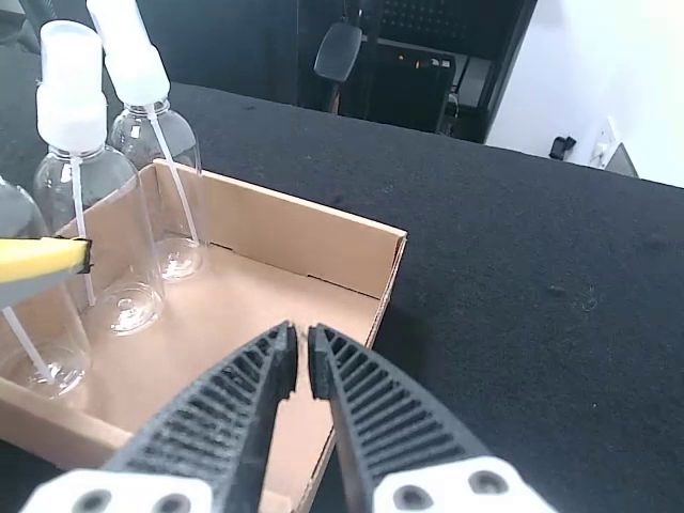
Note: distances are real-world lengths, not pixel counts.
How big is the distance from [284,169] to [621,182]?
10.97 inches

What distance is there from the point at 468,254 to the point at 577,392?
0.347 ft

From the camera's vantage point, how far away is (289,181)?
363mm

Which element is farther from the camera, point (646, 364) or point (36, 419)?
point (646, 364)

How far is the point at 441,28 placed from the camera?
1.597 m

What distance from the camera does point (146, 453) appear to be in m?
0.088

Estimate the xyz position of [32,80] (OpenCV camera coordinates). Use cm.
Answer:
(-27.8, -15.7, 44.6)

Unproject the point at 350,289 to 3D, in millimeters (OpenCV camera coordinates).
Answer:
(9, 23, 291)

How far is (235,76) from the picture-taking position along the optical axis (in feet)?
2.391

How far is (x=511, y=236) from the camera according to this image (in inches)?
13.30

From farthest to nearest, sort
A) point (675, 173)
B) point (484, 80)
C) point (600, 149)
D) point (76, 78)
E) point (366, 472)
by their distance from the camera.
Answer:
point (484, 80), point (600, 149), point (675, 173), point (76, 78), point (366, 472)

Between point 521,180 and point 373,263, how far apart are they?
18.8cm

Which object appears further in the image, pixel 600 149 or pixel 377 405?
pixel 600 149

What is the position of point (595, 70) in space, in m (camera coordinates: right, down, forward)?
(0.748, -0.520, 1.396)

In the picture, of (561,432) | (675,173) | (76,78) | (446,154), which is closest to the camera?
(76,78)

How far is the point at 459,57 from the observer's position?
5.531ft

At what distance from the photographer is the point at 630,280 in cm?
31.5

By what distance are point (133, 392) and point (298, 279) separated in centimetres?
10.6

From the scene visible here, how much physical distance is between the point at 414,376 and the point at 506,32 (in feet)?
5.491

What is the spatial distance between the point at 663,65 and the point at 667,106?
11.2 cm

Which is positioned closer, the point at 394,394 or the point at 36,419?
the point at 394,394

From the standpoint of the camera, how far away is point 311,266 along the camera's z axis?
289mm

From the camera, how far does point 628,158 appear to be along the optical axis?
1.155 meters
